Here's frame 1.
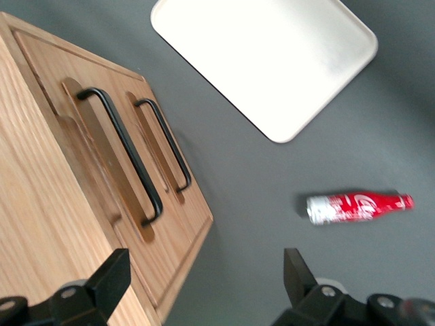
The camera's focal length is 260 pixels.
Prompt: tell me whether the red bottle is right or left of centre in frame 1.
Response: Right.

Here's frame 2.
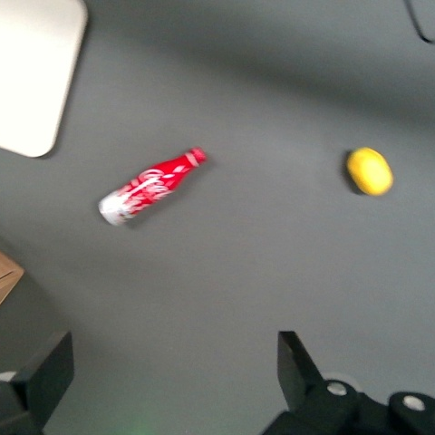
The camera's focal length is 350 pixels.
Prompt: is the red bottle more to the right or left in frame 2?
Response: Left.

